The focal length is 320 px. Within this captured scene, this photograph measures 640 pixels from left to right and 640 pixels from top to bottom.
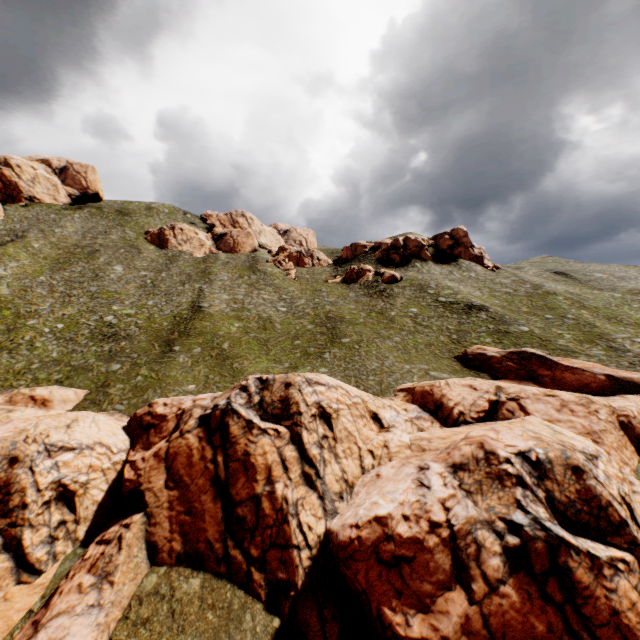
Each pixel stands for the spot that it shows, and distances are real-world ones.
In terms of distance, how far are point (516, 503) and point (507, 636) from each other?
16.2 ft

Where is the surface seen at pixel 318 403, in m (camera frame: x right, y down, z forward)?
(-0.10, 5.79, 22.20)

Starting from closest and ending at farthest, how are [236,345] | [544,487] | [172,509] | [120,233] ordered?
[544,487], [172,509], [236,345], [120,233]

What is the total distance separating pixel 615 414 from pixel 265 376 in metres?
27.1

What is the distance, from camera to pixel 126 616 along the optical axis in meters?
15.3

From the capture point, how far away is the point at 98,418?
23312 mm

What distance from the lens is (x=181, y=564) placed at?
17.2m

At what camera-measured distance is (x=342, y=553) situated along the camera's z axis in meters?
14.8

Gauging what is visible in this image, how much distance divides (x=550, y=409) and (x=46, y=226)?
9135cm

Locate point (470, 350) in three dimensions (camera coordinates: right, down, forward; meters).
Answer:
(17.81, 3.61, 37.88)

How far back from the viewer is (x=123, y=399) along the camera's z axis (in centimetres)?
3083

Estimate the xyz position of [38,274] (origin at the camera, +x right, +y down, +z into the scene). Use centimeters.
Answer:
(-4539, -734, 5159)

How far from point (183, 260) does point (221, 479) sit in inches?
2238

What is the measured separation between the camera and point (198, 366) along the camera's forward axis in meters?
36.0

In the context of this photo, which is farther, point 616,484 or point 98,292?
point 98,292

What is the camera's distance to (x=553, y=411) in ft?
82.2

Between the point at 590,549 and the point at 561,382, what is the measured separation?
19.8 meters

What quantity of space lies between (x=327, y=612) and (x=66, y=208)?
95.8m

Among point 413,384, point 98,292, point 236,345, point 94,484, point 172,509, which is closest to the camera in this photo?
point 172,509

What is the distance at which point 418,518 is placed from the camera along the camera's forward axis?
15.1 metres

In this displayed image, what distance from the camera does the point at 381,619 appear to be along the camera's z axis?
1375 cm

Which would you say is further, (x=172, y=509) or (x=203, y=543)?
(x=172, y=509)
